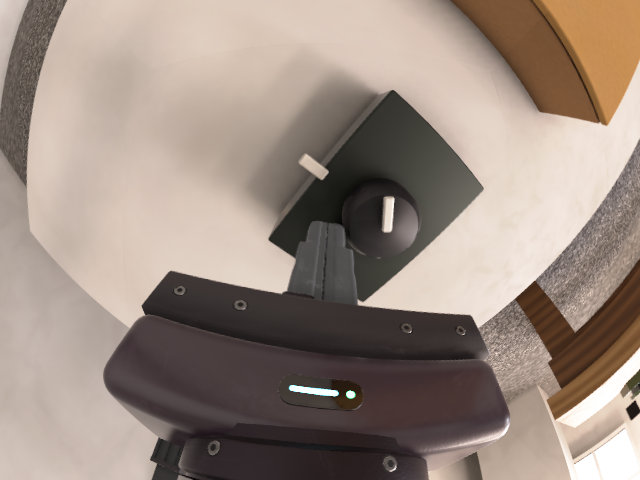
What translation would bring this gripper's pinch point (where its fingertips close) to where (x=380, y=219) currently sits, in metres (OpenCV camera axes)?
(0.032, -0.010, -0.018)

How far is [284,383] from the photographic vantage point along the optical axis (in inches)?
1.93

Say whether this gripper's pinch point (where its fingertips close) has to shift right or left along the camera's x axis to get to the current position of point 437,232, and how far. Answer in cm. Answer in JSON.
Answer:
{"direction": "right", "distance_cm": 8.6}

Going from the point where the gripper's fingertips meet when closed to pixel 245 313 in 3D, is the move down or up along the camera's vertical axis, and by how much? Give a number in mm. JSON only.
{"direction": "down", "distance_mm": 23}

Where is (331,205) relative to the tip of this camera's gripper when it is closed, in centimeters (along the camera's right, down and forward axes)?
(0.4, -2.1, 0.8)

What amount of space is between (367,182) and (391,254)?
5.0 cm

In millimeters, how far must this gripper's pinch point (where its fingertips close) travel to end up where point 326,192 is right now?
30

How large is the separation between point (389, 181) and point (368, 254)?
4.9cm

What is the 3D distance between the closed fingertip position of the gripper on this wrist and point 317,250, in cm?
3.9

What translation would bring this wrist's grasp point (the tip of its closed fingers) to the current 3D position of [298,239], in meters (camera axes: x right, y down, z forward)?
(-0.020, 0.002, 0.023)

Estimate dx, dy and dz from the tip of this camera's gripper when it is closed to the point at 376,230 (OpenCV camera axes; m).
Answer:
(0.031, -0.003, -0.015)

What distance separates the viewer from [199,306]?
66 mm

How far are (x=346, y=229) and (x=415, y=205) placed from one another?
46 mm

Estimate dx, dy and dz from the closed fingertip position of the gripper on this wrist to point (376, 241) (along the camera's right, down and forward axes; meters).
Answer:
(0.031, 0.004, -0.011)

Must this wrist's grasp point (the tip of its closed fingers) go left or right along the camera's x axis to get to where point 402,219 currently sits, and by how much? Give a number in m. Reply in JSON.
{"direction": "right", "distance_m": 0.046}

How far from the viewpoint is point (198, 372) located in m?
0.047

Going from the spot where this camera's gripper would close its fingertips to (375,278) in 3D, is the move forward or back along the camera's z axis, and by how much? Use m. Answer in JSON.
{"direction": "forward", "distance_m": 0.037}

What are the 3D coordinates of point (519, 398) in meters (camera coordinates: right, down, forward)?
(2.400, 1.907, 1.902)

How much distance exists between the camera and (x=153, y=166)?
0.213m

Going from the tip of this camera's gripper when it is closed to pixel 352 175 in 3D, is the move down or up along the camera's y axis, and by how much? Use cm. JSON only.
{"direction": "up", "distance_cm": 4.0}
